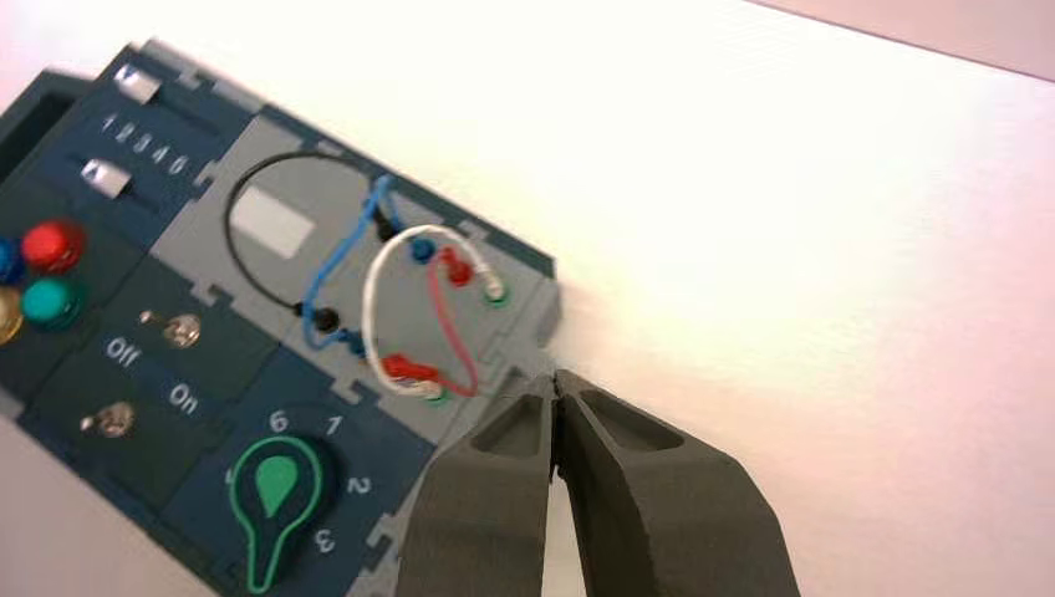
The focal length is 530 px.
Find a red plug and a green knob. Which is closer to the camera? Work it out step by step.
Red plug: at (459, 270), depth ≈ 27.0 cm
Green knob: at (276, 485), depth ≈ 23.3 cm
Comparison: 23.3 < 27.0
Closer to the camera: green knob
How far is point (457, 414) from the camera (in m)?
0.26
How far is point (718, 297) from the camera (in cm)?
34.6
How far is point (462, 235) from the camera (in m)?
0.28
